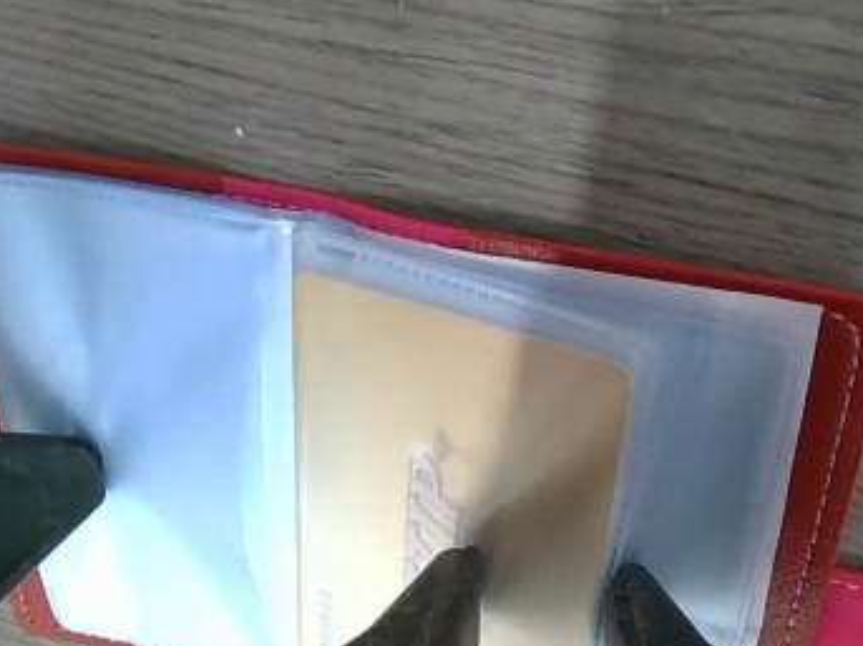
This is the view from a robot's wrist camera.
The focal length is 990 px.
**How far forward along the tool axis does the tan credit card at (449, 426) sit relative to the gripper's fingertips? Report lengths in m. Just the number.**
0.017

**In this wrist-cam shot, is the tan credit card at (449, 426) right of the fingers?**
no

